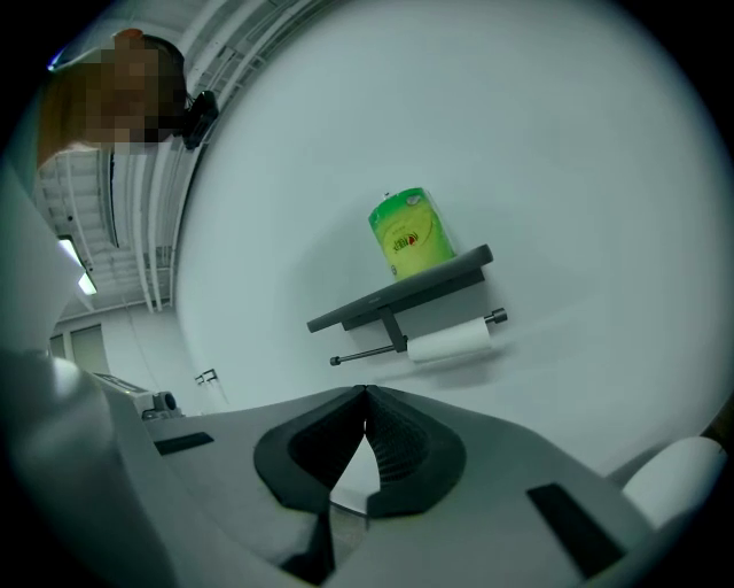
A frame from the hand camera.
Give the 3D distance separating point [299, 267] and point [435, 141].

~38.0 centimetres

Camera-wise, point [264, 386] or point [523, 345], which is closer?

Point [523, 345], I think.

How far does point [299, 267] lie from the point of view of this shot?

About 40.3 centimetres from the camera.

Depth estimate for point [506, 273], please.

It's roughly 22.0 centimetres from the lens.

